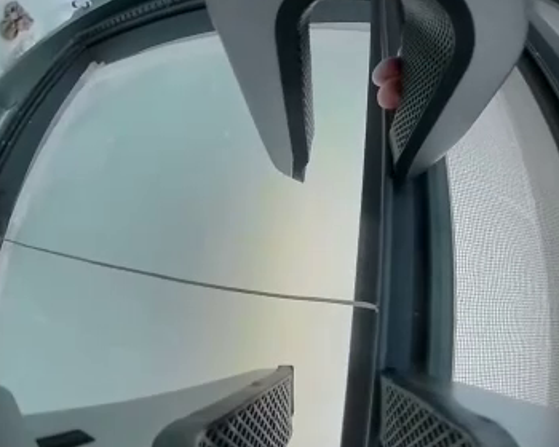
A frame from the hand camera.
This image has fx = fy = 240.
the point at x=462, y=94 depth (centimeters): 7
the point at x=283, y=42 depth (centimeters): 8
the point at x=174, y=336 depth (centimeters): 18
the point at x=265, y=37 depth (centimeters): 8
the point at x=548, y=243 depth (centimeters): 14
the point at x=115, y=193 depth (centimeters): 26
